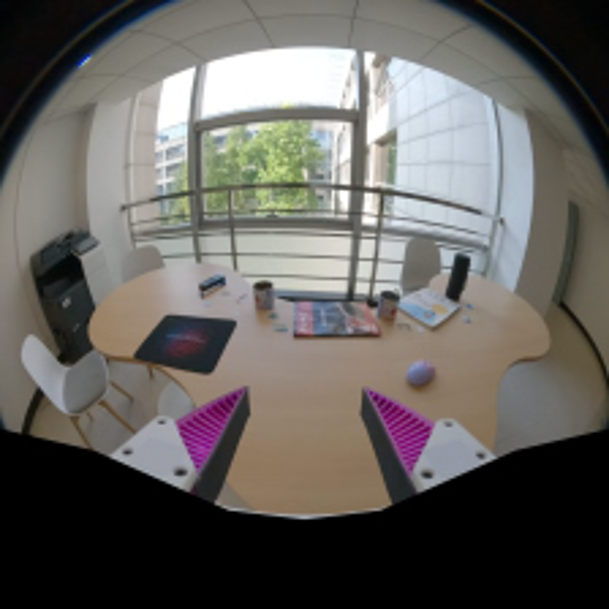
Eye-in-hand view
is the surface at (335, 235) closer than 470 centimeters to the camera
Yes.

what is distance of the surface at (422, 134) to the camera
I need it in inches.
Roughly 70.3 inches.

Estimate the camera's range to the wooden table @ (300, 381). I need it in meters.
Roughly 0.561 meters.

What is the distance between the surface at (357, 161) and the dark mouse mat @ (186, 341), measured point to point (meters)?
Roughly 1.862 meters.

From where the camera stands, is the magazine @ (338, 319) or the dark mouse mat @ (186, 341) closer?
The dark mouse mat.

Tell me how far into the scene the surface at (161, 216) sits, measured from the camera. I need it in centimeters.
Roughly 203.2 centimeters.

